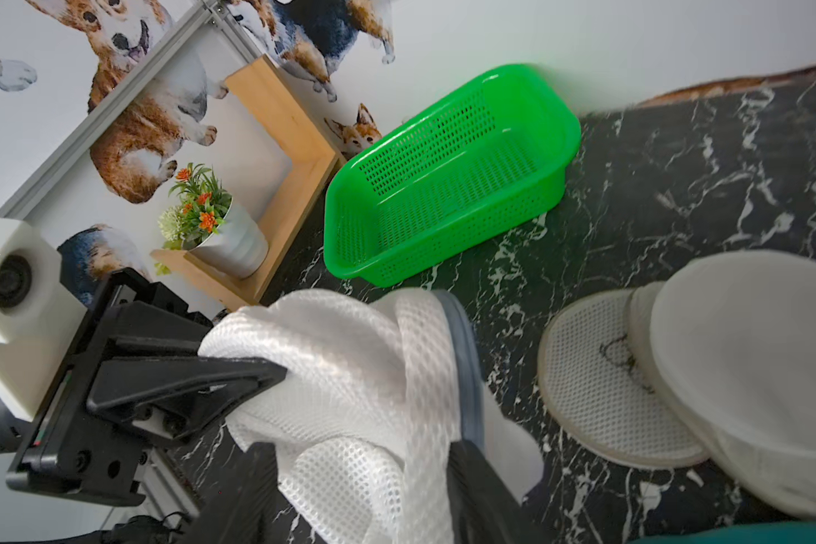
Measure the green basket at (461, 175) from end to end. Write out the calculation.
Physical size ≈ 38.2 cm
Edges: (324, 238), (572, 114)
Size in the image = sqrt((572 - 324)^2 + (238 - 114)^2) = 277 px
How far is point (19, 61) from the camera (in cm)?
57.7
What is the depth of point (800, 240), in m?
0.35
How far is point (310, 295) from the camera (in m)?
0.17
